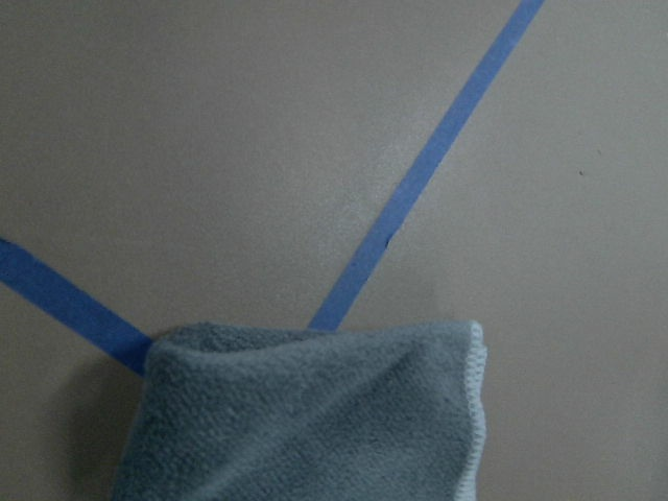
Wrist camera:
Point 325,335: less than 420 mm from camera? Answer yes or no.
Yes
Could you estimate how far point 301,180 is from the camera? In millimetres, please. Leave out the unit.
175
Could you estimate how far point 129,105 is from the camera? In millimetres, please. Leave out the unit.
150
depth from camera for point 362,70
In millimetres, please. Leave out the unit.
191
